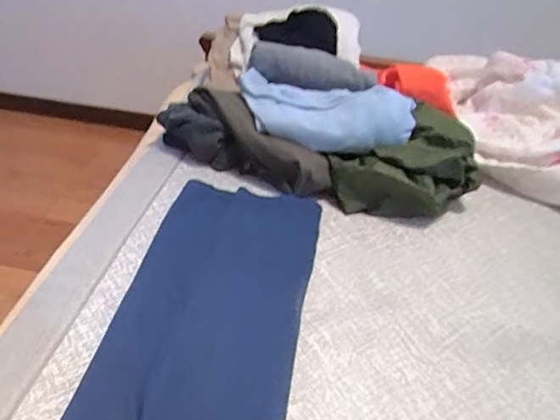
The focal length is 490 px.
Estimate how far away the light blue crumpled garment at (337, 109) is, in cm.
76.7
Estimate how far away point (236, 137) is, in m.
0.74
